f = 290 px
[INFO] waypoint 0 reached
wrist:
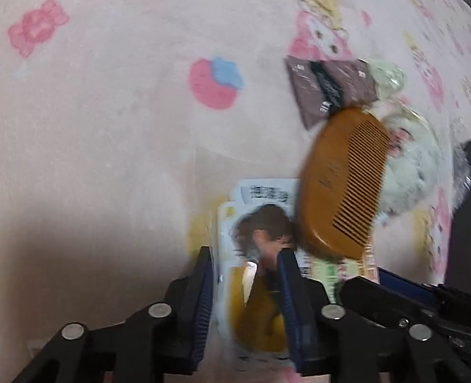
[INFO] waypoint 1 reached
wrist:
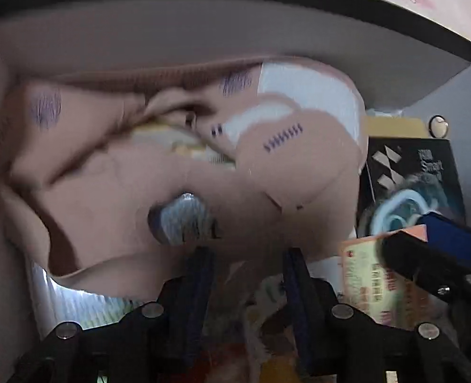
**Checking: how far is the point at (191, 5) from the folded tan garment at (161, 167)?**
roughly 2.8 inches

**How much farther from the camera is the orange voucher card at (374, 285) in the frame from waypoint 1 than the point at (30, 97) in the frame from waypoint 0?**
1.7 inches

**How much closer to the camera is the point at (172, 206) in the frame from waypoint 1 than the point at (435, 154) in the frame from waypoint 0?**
2.7 inches

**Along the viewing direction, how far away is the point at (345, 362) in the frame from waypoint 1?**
roughly 2.3 inches

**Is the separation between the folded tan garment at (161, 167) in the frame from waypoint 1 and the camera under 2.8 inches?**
nope

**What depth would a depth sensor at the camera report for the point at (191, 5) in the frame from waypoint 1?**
roughly 4.0 inches

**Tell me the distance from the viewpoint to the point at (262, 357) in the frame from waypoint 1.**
roughly 4.5 inches

